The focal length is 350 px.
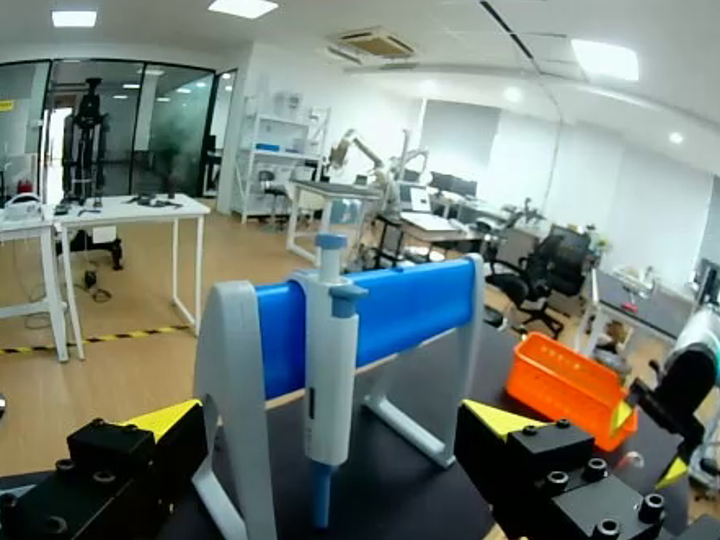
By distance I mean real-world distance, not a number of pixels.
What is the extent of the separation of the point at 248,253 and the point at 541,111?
4.570 metres

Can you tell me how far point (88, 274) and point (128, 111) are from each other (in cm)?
351.8

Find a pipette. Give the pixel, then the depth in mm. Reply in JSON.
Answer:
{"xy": [327, 362], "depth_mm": 191}

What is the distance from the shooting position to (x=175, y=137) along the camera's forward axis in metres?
4.732

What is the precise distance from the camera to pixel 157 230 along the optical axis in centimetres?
339.8

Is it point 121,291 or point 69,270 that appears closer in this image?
point 69,270

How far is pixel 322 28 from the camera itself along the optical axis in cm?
331.8

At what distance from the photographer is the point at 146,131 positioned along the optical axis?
14.248ft

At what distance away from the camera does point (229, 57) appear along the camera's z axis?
4393 millimetres

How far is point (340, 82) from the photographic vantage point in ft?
16.159

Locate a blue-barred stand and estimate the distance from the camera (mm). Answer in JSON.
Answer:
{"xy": [402, 310], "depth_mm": 277}

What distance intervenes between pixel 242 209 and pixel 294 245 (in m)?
1.254

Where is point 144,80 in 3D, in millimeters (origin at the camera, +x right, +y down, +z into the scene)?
(-3229, -2981, 3993)

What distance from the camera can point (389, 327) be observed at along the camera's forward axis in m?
0.267

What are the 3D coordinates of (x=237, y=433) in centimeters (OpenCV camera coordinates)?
(-6.9, 9.4, 17.4)

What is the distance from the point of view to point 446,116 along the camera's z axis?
5.758m

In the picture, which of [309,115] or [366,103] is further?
[366,103]

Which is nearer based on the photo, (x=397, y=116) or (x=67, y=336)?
(x=67, y=336)

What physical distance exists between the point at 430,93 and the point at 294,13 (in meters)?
3.135
